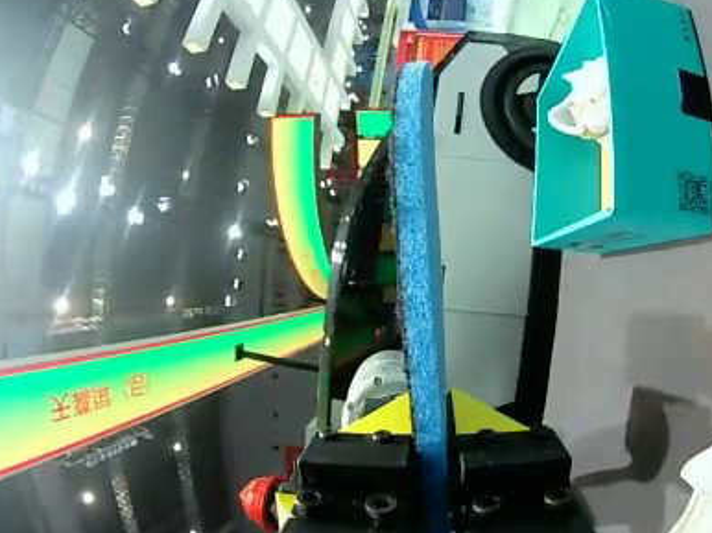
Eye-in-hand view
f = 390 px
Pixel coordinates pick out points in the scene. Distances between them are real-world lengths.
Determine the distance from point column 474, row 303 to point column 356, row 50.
approx. 6.92 metres
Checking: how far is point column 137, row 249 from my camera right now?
approx. 5.52 metres
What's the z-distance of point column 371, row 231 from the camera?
approx. 2.86 metres
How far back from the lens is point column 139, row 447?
approx. 5.40 metres
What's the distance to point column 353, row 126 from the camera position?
approx. 7.35 metres
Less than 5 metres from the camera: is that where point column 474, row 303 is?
yes
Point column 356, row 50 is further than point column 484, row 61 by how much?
approx. 4.86 metres
